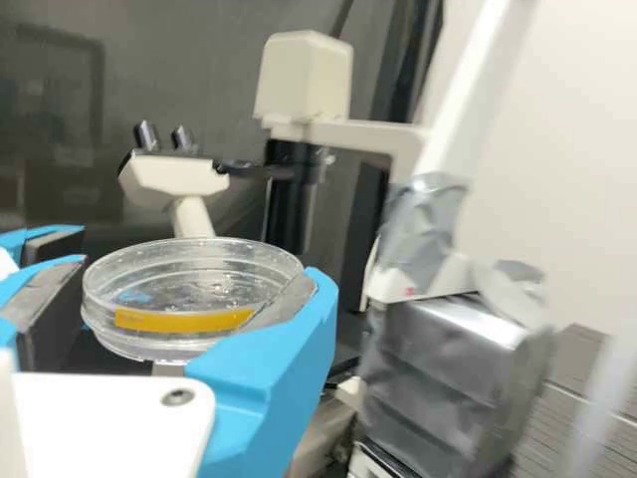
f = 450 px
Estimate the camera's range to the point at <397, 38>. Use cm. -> about 108.4 cm
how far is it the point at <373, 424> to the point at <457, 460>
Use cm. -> about 6.7 cm
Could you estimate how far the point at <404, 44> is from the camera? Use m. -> about 1.107 m
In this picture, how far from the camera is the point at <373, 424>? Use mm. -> about 337 mm
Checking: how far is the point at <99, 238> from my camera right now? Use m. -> about 0.733 m
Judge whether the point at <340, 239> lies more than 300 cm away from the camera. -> no
